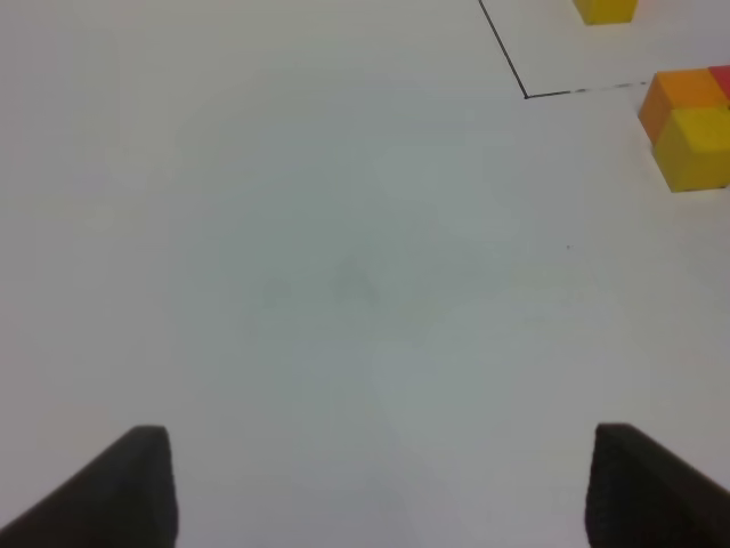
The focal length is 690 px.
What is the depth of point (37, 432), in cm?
37.9
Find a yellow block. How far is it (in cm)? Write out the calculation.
Location: (692, 145)
Edge pixels: (691, 109), (691, 190)
Span in pixels = 190 − 109 = 81 px
Actual span ≈ 5.3 cm
Distance from the camera = focal length × actual span / span in pixels = 690 × 5.3 / 81 = 45.1 cm
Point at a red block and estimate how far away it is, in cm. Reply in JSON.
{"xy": [721, 73], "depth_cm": 48.4}
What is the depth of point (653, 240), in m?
0.448
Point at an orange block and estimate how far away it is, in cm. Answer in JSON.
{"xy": [680, 88], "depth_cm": 47.9}
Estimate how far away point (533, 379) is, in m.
0.391
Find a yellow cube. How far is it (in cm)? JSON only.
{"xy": [601, 16], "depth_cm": 58.0}
